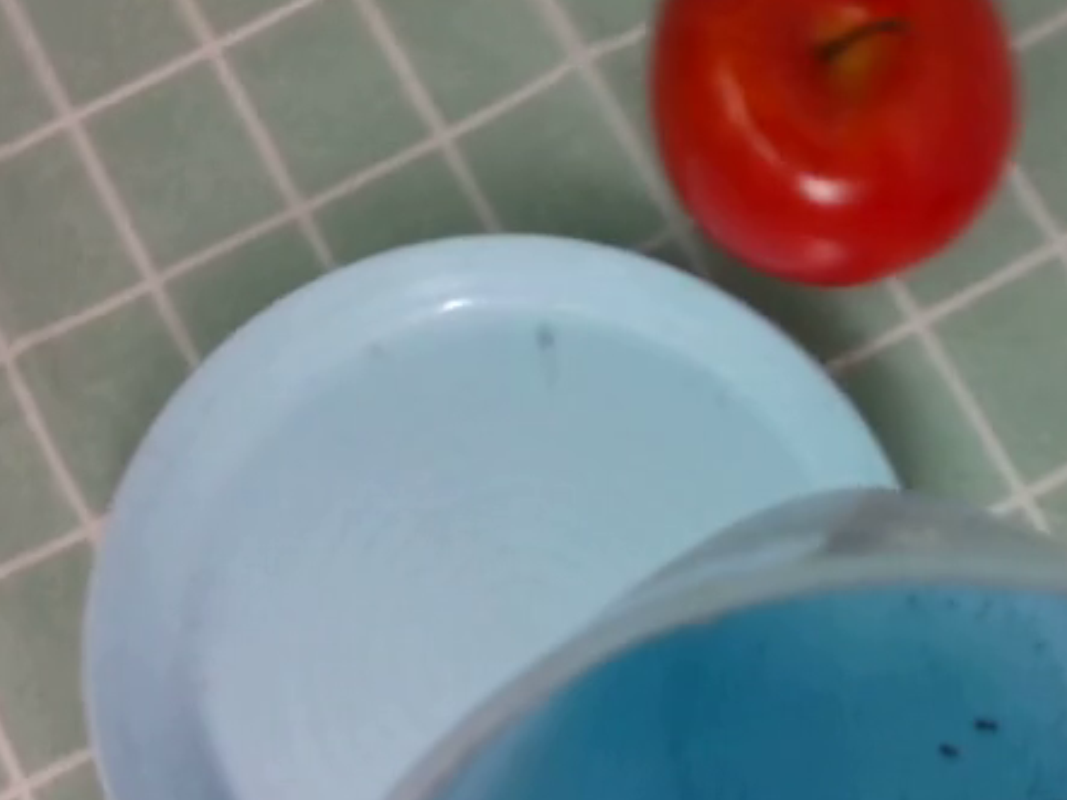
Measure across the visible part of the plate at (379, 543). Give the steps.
True size ~ 17.9 cm
Edges: (106, 799), (707, 287)
Size in pixels = sqrt((707 - 106)**2 + (799 - 287)**2) = 790 px
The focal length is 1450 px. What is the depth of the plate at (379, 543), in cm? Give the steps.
Depth = focal length * true size / size in pixels = 1450 * 17.9 / 790 = 32.9 cm
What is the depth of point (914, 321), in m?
0.378
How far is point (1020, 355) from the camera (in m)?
0.376
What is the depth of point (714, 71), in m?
0.317
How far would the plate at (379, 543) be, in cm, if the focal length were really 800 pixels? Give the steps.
Depth = focal length * true size / size in pixels = 800 * 17.9 / 790 = 18.1 cm
